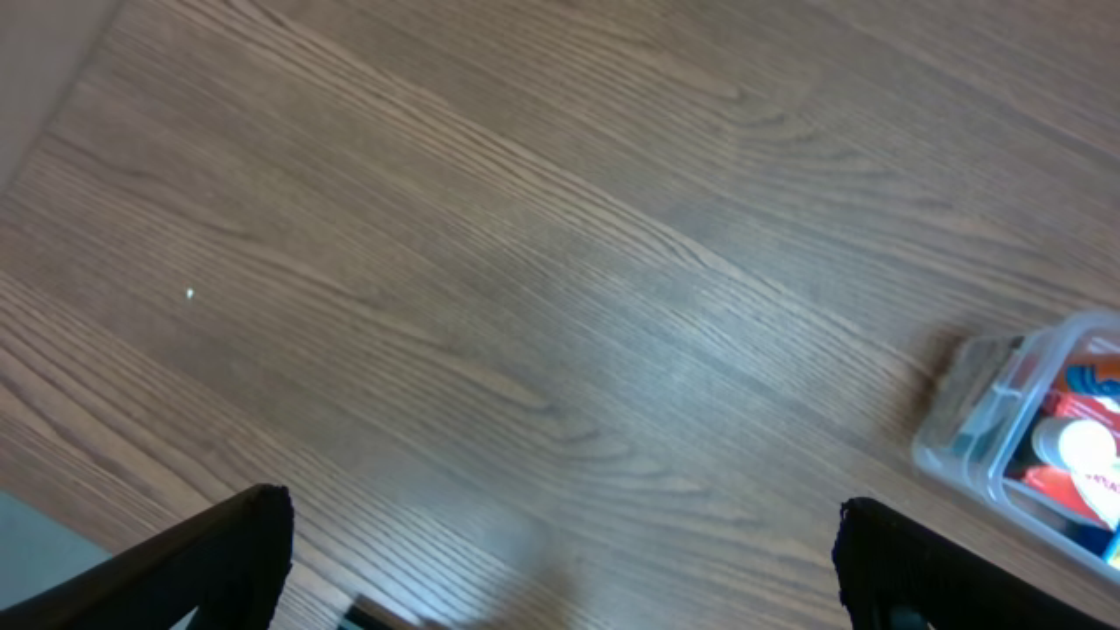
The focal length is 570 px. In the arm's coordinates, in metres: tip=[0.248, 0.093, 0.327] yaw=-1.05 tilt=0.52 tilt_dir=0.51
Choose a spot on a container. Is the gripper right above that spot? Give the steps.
Container: pixel (1024, 378)
Where the gripper would land: (557, 390)
Gap right in the image: about 0.284 m
Gap up in the image: about 0.015 m
Image right, in the arm's axes = (cos(yaw), sin(yaw)) = (cos(-1.05), sin(-1.05)) = (0.498, -0.867)
Image up, in the arm's axes = (-sin(yaw), cos(yaw)) = (0.867, 0.498)
Move = gap right * image right + gap up * image up = 0.284 * (0.498, -0.867) + 0.015 * (0.867, 0.498) = (0.154, -0.239) m
Goal = tip + move = (0.248, 0.093) + (0.154, -0.239) = (0.402, -0.146) m
Distance to move = sqrt(0.154^2 + (-0.239)^2) = 0.284 m
Lined up (within 0.02 m)? 0.284 >= 0.02, so no
